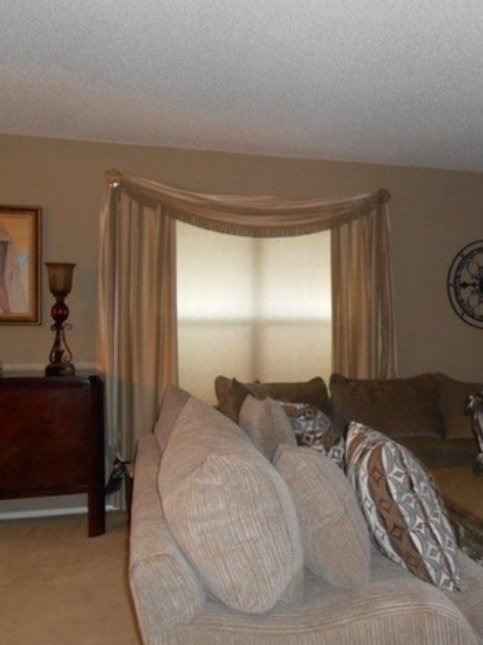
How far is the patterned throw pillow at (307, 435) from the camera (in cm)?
296.9
